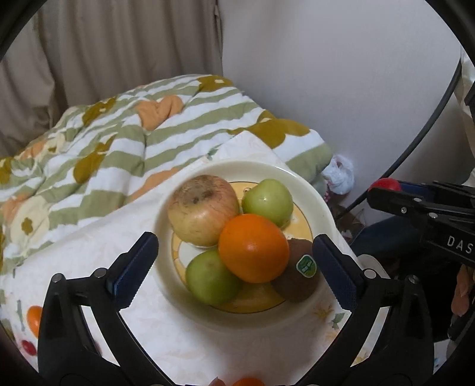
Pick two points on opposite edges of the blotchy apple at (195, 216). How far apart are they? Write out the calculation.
Real span ≈ 6.8 cm
Endpoints: (179, 238), (224, 179)
Span in pixels = √((224 - 179)² + (238 - 179)²) = 74 px
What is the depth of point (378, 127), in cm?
45.3
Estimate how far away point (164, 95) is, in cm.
79.0
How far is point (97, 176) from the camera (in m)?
0.385
